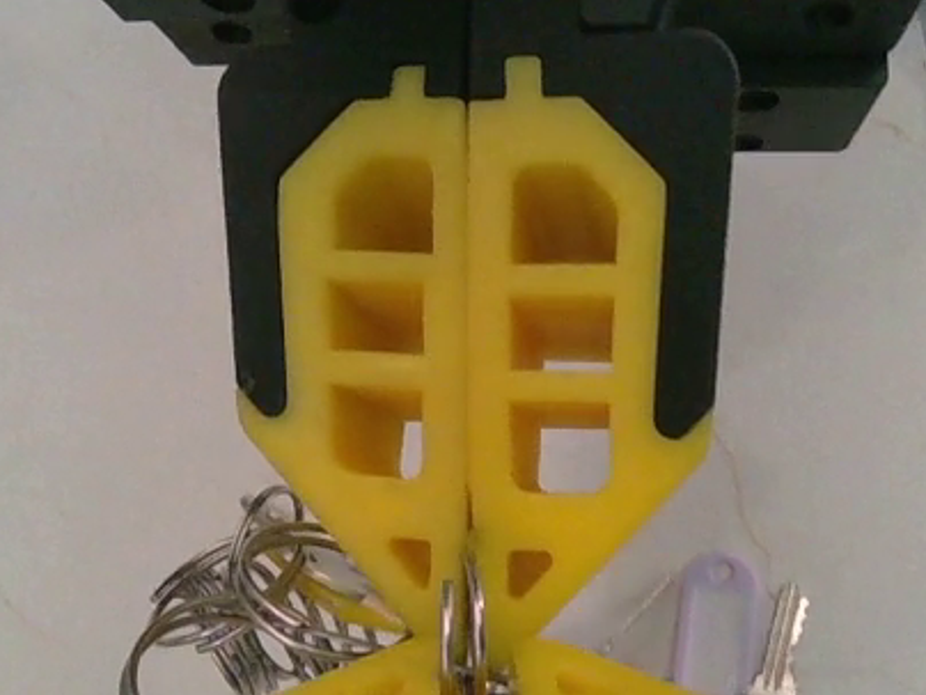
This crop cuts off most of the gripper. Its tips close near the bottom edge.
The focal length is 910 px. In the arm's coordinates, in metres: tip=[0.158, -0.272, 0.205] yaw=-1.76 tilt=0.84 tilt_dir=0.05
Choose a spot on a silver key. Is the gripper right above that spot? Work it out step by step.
Silver key: at (775, 693)
Spot straight below the gripper: (483, 685)
Gap right in the image ~ 0.036 m
Gap up in the image ~ -0.003 m
Image right, in the arm's axes = (cos(yaw), sin(yaw)) = (cos(-1.76), sin(-1.76)) = (-0.188, -0.982)
Image up, in the arm's axes = (-sin(yaw), cos(yaw)) = (0.982, -0.188)
Move = gap right * image right + gap up * image up = 0.036 * (-0.188, -0.982) + (-0.003) * (0.982, -0.188) = (-0.010, -0.035) m
New position = tip + move = (0.158, -0.272) + (-0.010, -0.035) = (0.148, -0.307) m
Distance to move = sqrt((-0.010)**2 + (-0.035)**2) = 0.036 m
Lined up (within 0.02 m)? 0.036 >= 0.02, so no
